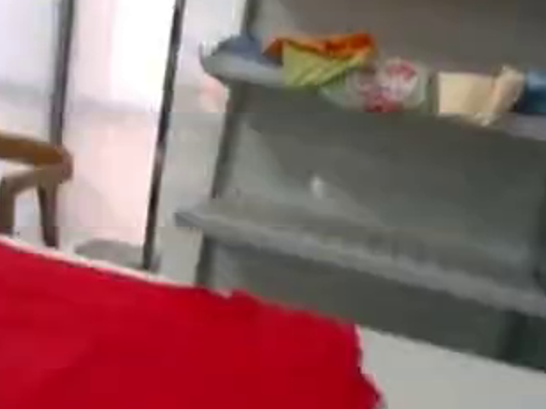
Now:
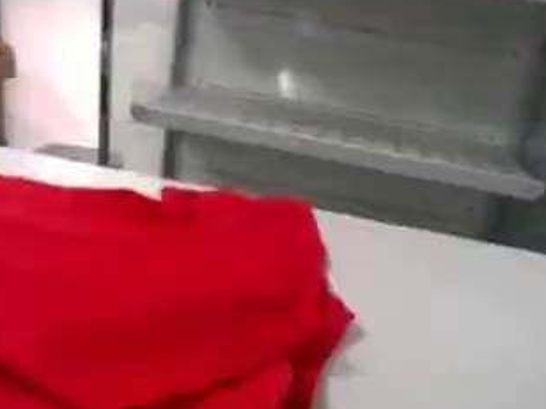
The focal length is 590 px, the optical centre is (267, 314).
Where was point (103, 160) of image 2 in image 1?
[146, 259]
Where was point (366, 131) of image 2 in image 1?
[389, 245]
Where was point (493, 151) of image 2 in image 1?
[510, 268]
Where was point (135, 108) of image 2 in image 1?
[178, 214]
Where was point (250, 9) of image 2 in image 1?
[288, 133]
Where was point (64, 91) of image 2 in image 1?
[113, 193]
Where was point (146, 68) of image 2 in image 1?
[190, 179]
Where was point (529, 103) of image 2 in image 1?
[543, 226]
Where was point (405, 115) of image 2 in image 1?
[426, 232]
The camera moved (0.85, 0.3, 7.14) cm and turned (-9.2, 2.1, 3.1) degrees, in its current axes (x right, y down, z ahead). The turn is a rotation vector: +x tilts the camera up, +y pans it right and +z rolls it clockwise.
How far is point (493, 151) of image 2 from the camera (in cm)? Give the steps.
In image 1: (510, 268)
Lens distortion: small
Corrected for the turn = (510, 268) rotated by (9.2, -2.1, -3.1) degrees = (486, 159)
Disparity in y = 159 - 151 = 8 px, too small to triangulate
Depth by eye: about 143.4 cm
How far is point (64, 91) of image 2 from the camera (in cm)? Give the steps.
In image 1: (113, 193)
Lens distortion: small
Corrected for the turn = (113, 193) rotated by (9.2, -2.1, -3.1) degrees = (72, 98)
Disparity in x = 72 - 64 = 8 px, too small to triangulate
Depth by eye: about 189.4 cm
